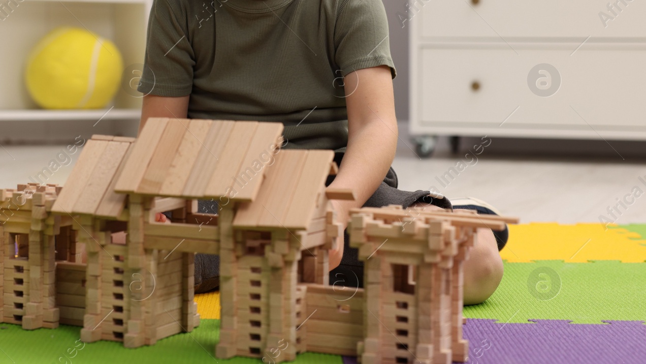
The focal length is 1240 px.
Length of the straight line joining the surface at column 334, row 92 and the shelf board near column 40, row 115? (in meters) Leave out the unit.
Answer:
1.619
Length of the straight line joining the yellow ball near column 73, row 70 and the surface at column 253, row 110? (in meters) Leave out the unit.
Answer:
1.585
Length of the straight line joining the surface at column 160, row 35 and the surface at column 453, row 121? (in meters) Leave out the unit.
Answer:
1.352
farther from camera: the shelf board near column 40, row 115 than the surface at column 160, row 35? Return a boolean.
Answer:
True
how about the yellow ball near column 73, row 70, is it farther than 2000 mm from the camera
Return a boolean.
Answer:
True
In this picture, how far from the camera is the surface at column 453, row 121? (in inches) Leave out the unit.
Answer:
106.8
